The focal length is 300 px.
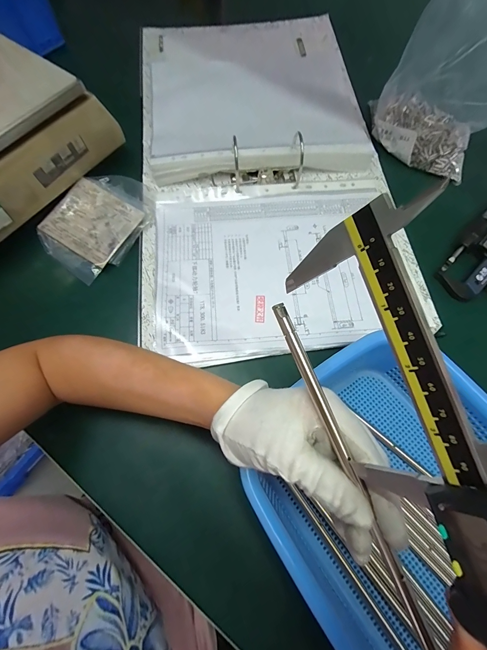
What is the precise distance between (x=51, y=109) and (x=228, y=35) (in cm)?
38.5

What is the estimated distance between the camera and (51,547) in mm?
204

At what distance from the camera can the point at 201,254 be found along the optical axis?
1.243 feet

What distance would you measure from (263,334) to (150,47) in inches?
21.07

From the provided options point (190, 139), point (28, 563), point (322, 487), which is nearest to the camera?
point (322, 487)

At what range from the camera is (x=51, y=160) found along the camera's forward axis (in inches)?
13.95

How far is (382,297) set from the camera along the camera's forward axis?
0.12m

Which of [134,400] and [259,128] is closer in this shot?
[134,400]

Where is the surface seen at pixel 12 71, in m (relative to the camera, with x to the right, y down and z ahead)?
(-0.240, -0.264, 0.315)

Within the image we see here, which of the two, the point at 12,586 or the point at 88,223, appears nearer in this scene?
the point at 12,586

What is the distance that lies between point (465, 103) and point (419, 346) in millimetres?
445

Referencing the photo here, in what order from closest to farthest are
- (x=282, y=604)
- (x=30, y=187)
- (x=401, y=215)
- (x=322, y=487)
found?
(x=401, y=215) < (x=322, y=487) < (x=282, y=604) < (x=30, y=187)

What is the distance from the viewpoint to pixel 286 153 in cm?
40.4

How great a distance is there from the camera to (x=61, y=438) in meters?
0.30

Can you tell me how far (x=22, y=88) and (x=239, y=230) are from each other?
264 millimetres

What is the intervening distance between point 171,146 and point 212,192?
0.08 metres

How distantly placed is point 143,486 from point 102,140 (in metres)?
0.42

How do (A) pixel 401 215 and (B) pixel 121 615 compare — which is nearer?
(A) pixel 401 215

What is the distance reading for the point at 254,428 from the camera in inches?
7.22

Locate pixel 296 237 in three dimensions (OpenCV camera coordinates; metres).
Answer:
(0.068, -0.114, 0.391)

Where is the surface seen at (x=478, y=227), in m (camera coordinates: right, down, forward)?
(0.302, -0.125, 0.388)

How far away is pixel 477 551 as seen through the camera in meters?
0.11

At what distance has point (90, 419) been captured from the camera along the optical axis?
31.5 cm
